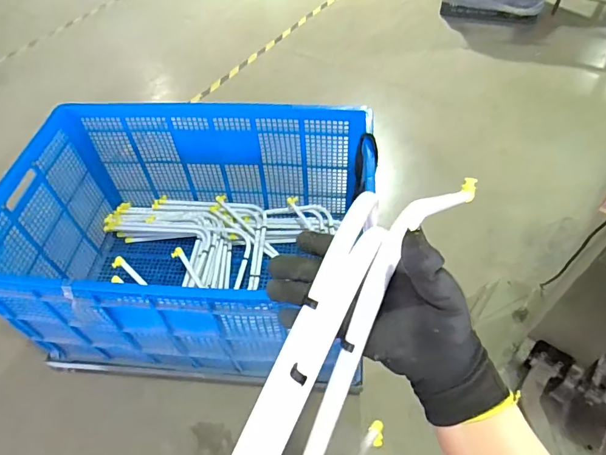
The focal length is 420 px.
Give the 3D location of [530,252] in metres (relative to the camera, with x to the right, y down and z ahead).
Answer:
(0.979, 0.108, 1.853)

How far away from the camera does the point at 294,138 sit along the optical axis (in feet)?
4.838

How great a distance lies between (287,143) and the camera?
4.918 ft

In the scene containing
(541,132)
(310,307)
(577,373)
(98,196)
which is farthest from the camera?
(541,132)

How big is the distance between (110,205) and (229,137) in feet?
2.208

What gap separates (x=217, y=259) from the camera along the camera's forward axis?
160.5cm

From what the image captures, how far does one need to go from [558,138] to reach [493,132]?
309 mm

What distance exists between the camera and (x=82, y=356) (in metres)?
1.462

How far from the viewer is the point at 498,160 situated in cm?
230.1

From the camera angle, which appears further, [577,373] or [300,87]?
[300,87]

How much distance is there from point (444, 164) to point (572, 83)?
71.9 cm

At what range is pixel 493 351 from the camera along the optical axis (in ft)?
4.874

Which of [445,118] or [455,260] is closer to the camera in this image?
[455,260]

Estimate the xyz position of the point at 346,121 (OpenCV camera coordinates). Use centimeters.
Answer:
(13.9, -33.9, 136.0)

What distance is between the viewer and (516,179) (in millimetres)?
2280

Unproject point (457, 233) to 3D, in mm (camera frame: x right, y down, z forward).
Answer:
(688, 25, 1910)

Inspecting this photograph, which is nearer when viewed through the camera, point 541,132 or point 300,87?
point 541,132

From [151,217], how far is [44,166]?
0.407m

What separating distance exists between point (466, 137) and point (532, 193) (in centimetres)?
45.3

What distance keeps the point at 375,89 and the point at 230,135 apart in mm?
1292

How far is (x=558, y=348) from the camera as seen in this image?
1.302 metres

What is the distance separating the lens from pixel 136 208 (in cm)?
179.7

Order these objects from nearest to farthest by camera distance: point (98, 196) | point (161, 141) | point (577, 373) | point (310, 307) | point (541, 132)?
point (310, 307), point (577, 373), point (161, 141), point (98, 196), point (541, 132)
